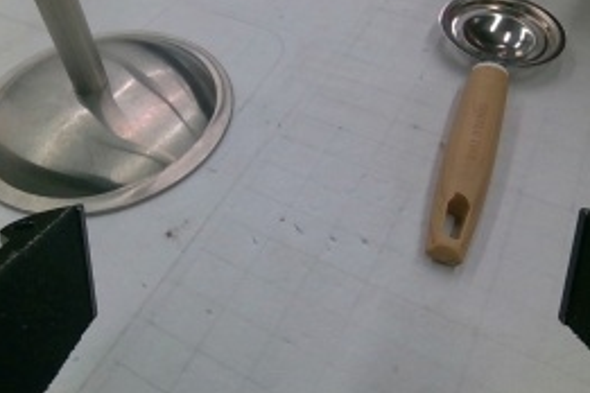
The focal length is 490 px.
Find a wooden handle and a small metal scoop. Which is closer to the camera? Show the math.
Wooden handle: pixel (469, 150), depth: about 23.8 cm
Small metal scoop: pixel (502, 30), depth: about 31.1 cm
Comparison: 23.8 < 31.1
Closer to the camera: wooden handle
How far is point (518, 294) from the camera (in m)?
0.205
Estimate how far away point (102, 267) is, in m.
0.217
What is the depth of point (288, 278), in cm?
21.2
